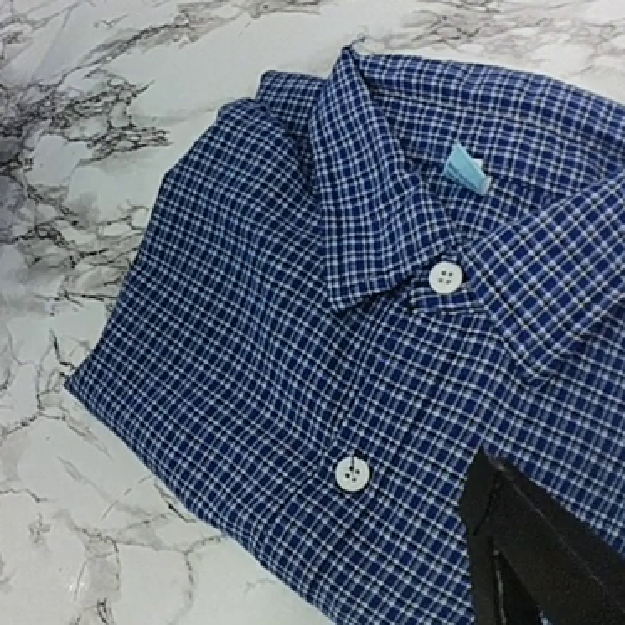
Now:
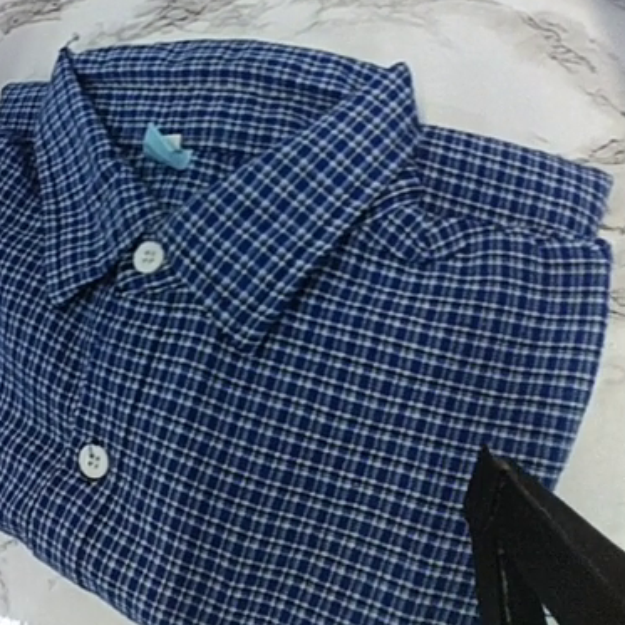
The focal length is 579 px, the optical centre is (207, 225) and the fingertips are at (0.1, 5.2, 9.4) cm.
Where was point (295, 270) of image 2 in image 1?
[592, 314]
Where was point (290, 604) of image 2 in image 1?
out of view
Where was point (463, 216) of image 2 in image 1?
out of view
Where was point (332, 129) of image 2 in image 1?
out of view
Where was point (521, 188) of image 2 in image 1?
out of view
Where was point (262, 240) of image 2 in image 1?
[566, 280]
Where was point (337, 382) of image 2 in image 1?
[611, 426]
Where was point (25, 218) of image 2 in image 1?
[302, 215]
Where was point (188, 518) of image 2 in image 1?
[451, 542]
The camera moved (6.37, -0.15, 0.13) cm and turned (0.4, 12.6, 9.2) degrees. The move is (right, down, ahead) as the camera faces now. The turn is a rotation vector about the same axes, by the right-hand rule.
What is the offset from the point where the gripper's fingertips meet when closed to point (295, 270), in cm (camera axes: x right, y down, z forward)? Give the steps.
Match in image 1: (592, 314)
Lens distortion: too large to triangulate
Depth by eye ≈ 18.1 cm
Right of the camera = (x − centre x) × depth / focal length = (295 − 207) × 18.1 / 579 = 2.8 cm
Down from the camera = (y − centre y) × depth / focal length = (270 − 225) × 18.1 / 579 = 1.4 cm
From the fingertips = (right, down, depth) − fingertips = (2.8, 1.4, 18.1) − (0.1, 5.2, 9.4) = (2.7, -3.8, 8.7) cm
Would the fingertips close on that exact spot? no
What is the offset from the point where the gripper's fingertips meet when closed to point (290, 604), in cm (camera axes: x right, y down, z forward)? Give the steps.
Match in image 1: out of view, so can't triangulate
Depth by eye ≈ 15.2 cm
Right of the camera ≈ 2.6 cm
Down from the camera ≈ 11.8 cm
From the fingertips = (right, down, depth) − fingertips = (2.6, 11.8, 15.2) − (0.1, 5.2, 9.4) = (2.5, 6.6, 5.8) cm
Would the fingertips close on that exact spot? no
